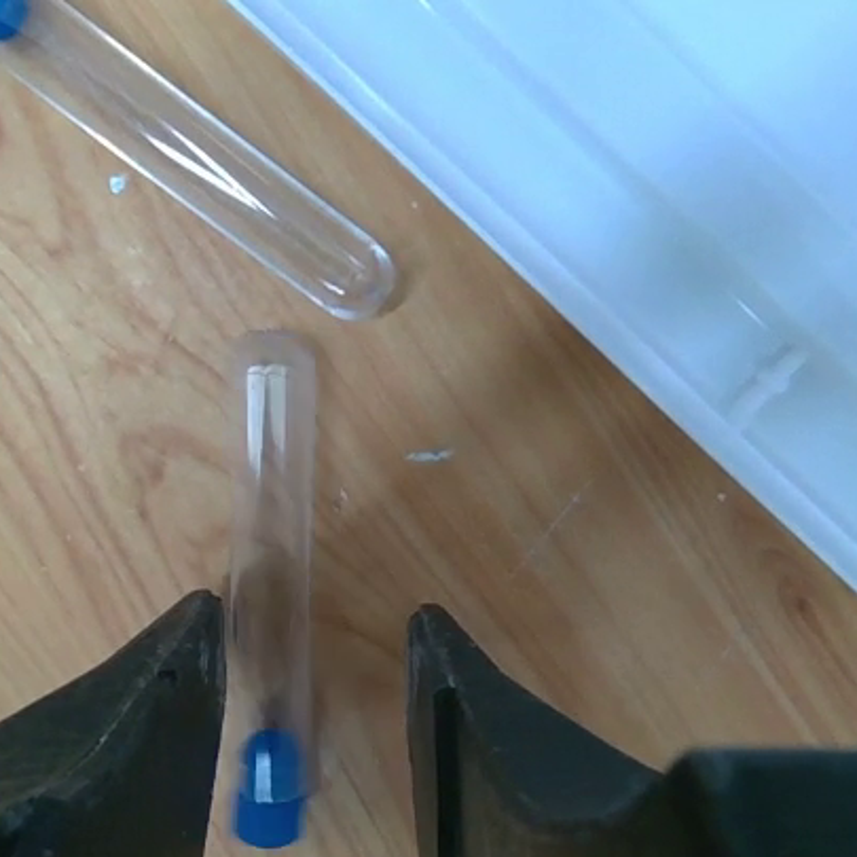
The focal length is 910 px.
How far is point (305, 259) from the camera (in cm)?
13.7
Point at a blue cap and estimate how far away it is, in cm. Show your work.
Position in the image: (267, 809)
Endpoints: (263, 848), (281, 731)
Apparent size = sqrt((281 - 263)^2 + (848 - 731)^2) = 118 px
True size: about 2.1 cm
Depth = focal length * true size / apparent size = 910 * 2.1 / 118 = 16.2 cm
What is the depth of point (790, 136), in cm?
12.3
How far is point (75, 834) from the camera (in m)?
0.07
